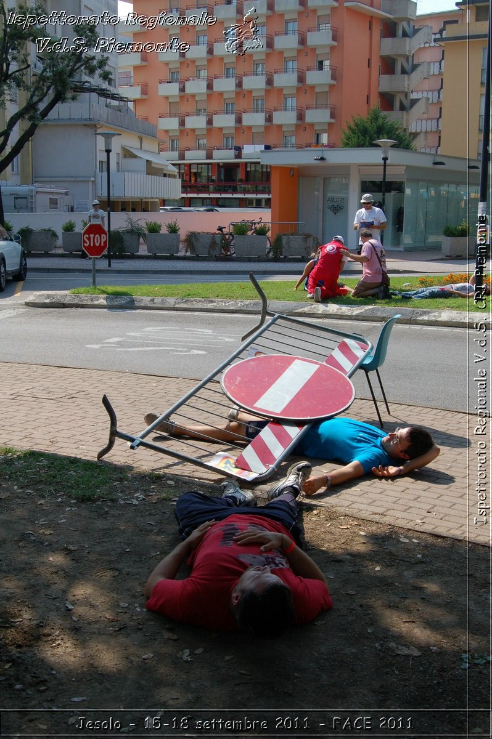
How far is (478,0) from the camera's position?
4.97 meters

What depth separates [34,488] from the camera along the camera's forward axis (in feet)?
17.9

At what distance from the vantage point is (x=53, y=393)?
829 centimetres

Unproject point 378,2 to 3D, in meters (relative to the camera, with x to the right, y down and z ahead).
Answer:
(10.86, -30.07, 64.75)

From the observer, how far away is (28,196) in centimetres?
3888

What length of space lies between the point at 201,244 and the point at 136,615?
25.3 metres

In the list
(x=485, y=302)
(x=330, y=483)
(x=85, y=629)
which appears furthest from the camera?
(x=485, y=302)

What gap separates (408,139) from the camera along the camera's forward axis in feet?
193

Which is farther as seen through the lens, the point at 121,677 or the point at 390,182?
the point at 390,182

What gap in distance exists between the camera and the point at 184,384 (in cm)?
870

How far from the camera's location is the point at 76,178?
48.2 meters

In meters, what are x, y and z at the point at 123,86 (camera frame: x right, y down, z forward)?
(-11.74, -27.03, 75.56)

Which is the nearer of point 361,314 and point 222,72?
point 361,314

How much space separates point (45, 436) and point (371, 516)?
9.94ft

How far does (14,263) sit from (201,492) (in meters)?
16.2

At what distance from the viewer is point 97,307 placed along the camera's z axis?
15.6m

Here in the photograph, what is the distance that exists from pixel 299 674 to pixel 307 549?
1.23 meters

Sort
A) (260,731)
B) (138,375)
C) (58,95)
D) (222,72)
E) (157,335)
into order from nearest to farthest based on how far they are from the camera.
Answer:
(260,731) → (138,375) → (157,335) → (58,95) → (222,72)

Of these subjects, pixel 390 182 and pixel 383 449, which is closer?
pixel 383 449

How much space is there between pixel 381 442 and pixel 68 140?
4618 cm

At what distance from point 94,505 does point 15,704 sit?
2109 mm

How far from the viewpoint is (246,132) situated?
241 feet

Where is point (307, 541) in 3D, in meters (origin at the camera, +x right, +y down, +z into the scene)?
(0.37, 1.03, 4.74)
